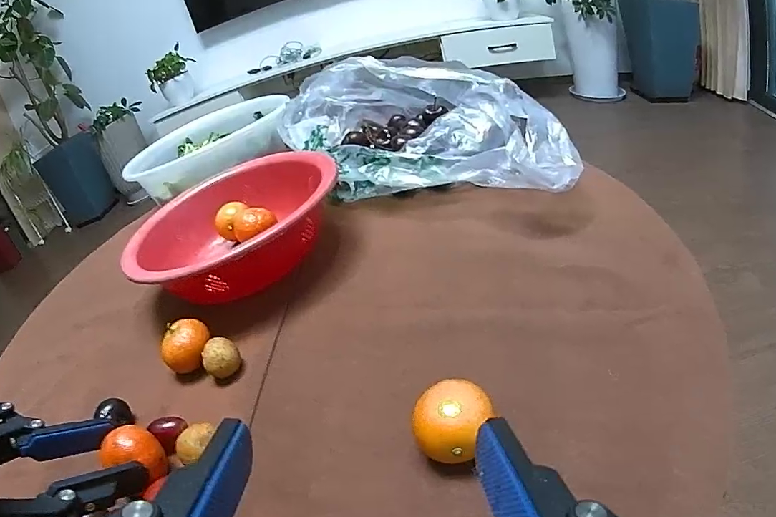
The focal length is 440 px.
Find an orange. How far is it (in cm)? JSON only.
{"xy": [450, 412], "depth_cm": 17.6}
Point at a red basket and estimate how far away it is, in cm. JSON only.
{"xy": [175, 251], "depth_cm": 38.9}
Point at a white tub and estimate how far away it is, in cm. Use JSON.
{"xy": [159, 170], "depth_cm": 42.5}
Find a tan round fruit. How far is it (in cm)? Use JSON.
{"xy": [219, 354], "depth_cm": 26.3}
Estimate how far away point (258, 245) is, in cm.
27.7
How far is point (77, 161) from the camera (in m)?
2.138
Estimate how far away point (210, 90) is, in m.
2.100
